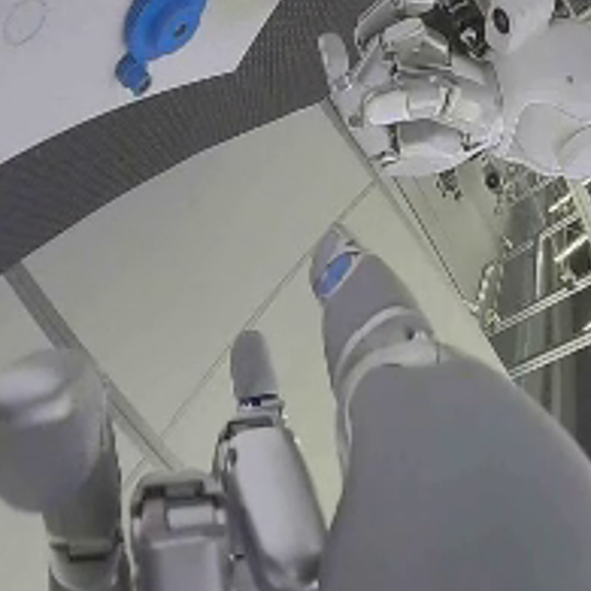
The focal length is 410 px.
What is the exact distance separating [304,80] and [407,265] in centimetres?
81.4

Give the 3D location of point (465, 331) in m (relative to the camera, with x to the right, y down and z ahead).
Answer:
(0.586, 0.087, 1.346)

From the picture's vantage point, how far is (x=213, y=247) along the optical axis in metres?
1.101

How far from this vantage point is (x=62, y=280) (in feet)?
2.796

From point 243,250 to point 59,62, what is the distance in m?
0.920

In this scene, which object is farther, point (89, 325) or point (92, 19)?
point (89, 325)

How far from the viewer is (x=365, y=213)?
54.86 inches

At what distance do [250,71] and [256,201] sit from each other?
0.730m

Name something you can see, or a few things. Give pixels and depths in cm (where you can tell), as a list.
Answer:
- blue gear [165,13]: 25.6 cm
- wrists [440,122]

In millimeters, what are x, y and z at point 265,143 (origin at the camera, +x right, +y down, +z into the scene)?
(-100, -379, 1284)

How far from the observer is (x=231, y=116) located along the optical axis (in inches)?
22.56

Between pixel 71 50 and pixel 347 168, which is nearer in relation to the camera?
pixel 71 50

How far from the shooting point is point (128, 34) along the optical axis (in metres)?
0.255

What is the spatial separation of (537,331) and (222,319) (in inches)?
110.83

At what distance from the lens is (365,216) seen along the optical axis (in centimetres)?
139.0

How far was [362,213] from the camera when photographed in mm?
1392

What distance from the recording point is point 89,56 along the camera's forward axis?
0.823 feet

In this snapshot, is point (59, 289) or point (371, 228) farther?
point (371, 228)
